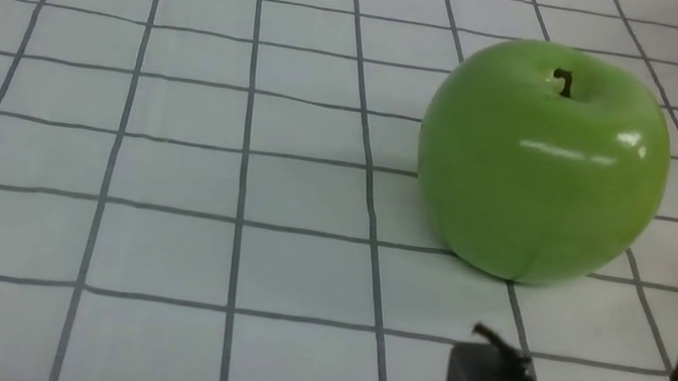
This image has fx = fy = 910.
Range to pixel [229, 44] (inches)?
The depth is 15.2 in.
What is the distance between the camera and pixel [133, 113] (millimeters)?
337 mm or so.
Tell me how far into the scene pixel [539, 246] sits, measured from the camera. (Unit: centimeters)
29.1 cm, roughly.
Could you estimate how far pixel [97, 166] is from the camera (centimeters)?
Approximately 31.0 cm.
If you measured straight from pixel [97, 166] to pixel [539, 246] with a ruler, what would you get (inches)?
Just about 5.9 in.
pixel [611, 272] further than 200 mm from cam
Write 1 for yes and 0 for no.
1
